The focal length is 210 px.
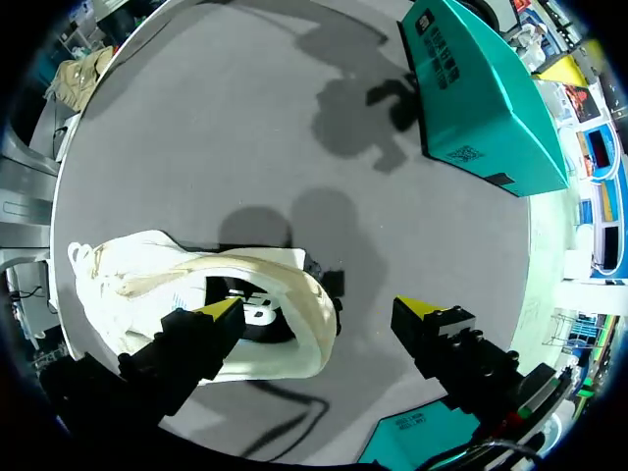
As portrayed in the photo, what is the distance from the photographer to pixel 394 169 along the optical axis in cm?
22.8

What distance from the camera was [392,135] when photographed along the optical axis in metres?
0.231

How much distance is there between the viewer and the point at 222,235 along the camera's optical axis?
0.191 meters

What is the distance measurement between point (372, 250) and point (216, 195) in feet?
0.565

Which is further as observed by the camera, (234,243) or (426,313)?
(234,243)

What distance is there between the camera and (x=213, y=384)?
175 mm

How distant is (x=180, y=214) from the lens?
0.184m

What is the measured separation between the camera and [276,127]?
20.7 centimetres

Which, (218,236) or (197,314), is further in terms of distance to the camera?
(218,236)

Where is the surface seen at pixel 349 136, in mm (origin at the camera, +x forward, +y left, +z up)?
(220, -36, 102)

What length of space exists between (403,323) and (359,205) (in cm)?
14.7

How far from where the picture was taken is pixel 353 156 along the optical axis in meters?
0.219

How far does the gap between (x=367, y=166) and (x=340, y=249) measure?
0.317ft

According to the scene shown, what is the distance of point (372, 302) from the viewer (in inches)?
8.38

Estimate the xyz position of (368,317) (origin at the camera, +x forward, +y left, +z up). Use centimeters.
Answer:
(21.1, -5.5, -10.1)

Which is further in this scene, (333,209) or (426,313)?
(333,209)

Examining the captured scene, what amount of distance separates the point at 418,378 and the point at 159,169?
0.440 metres
